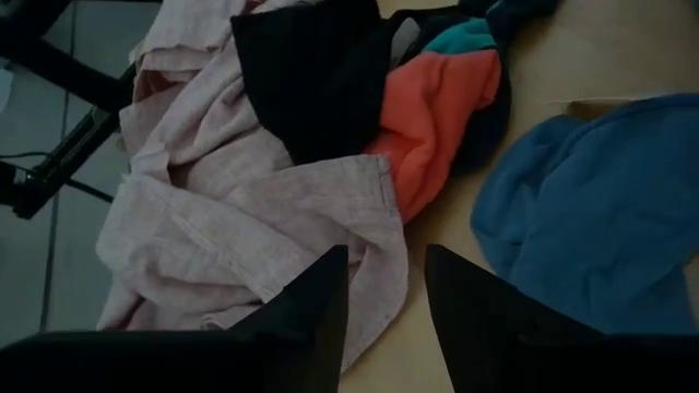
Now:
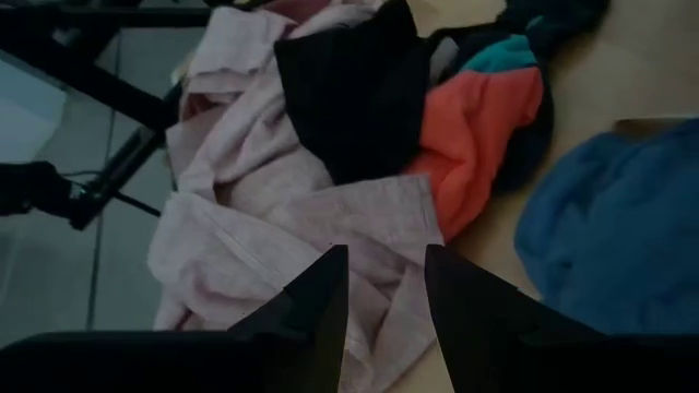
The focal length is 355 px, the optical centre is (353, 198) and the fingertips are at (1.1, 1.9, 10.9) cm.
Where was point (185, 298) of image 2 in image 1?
[136, 284]
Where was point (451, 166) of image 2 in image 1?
[411, 147]
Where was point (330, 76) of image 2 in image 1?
[289, 54]
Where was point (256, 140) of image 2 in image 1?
[214, 120]
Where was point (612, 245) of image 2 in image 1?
[559, 222]
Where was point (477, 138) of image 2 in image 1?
[437, 118]
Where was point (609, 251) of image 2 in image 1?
[557, 228]
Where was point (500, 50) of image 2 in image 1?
[460, 32]
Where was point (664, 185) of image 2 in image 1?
[608, 164]
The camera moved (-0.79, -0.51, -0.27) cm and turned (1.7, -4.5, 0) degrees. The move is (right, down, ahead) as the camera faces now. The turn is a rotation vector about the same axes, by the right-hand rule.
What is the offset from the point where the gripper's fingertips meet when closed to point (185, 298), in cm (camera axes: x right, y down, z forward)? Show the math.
Same point in image 1: (136, 284)
Lens distortion: small
With the camera's turn undone = (136, 284) rotated by (-1.7, 4.5, 0) degrees = (171, 291)
Disparity in x = 171 − 185 = -14 px
Pixels from centre = 171 − 353 = -182 px
Depth = (focal length × move right − pixels from centre × move ahead) ÷ disparity = (355 × (-0.79) − (-182) × (-0.27)) ÷ (-14) = (-280.45 − 49.14) ÷ (-14) = -329.59 ÷ (-14) = 23.5 cm
Right of the camera ≈ -11.3 cm
Down from the camera ≈ 6.7 cm
From the fingertips = (right, down, depth) − fingertips = (-11.3, 6.7, 23.5) − (1.1, 1.9, 10.9) = (-12.4, 4.8, 12.6) cm
If I closed now, would that point be between the fingertips? no
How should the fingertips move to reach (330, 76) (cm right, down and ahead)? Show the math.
Same point in image 1: (289, 54)
Lens distortion: small
With the camera's turn undone = (289, 54) rotated by (-1.7, 4.5, 0) degrees = (318, 68)
Disparity in x = 318 − 330 = -12 px
Pixels from centre = 318 − 353 = -35 px
Depth = (focal length × move right − pixels from centre × move ahead) ÷ disparity = (355 × (-0.79) − (-35) × (-0.27)) ÷ (-12) = (-280.45 − 9.45) ÷ (-12) = -289.9 ÷ (-12) = 24.2 cm
Right of the camera = (x − centre x) × depth ÷ focal length = (330 − 353) × 24.2 ÷ 355 = -1.6 cm
Down from the camera = (y − centre y) × depth ÷ focal length = (76 − 198) × 24.2 ÷ 355 = -8.3 cm
From the fingertips = (right, down, depth) − fingertips = (-1.6, -8.3, 24.2) − (1.1, 1.9, 10.9) = (-2.7, -10.2, 13.3) cm
If I closed now, would that point be between the fingertips? no
